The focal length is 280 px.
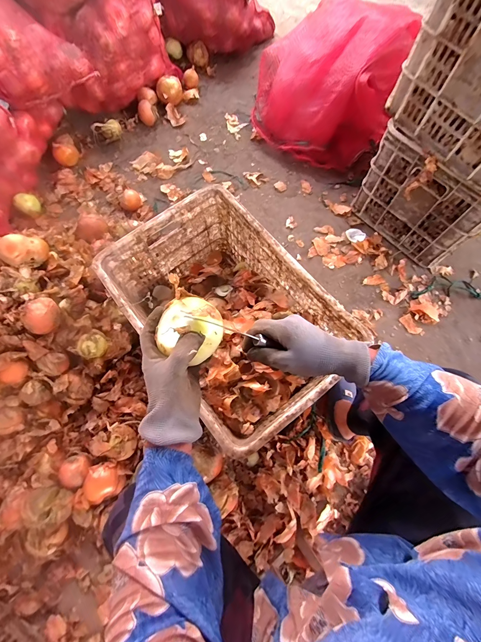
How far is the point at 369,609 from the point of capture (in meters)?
0.239

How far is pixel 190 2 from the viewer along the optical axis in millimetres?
1048

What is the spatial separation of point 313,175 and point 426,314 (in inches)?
24.18

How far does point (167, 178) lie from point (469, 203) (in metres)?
0.925

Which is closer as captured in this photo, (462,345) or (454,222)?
(454,222)

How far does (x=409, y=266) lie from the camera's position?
0.879 meters

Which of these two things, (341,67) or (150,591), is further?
(341,67)

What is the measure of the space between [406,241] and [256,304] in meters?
0.557

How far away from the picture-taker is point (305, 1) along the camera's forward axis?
4.333 ft

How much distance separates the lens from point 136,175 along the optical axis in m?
1.034

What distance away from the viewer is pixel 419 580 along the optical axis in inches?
9.05

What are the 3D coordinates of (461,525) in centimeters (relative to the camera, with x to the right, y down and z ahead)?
(25.1, 23.2, 31.3)

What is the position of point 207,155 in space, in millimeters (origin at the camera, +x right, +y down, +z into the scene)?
(-126, -636, 1055)

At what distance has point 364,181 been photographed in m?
0.849

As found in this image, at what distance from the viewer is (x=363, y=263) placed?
2.906ft

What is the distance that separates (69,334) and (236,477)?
0.553m

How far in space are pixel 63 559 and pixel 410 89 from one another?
1321 millimetres

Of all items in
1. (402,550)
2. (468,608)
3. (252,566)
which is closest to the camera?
(468,608)

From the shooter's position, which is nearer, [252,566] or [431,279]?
[252,566]

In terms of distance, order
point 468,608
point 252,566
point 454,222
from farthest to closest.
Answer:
point 454,222
point 252,566
point 468,608

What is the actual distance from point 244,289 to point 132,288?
0.995 ft

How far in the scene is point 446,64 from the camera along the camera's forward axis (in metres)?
0.535

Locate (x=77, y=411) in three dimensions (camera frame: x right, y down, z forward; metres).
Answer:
(-0.435, 0.242, 0.736)
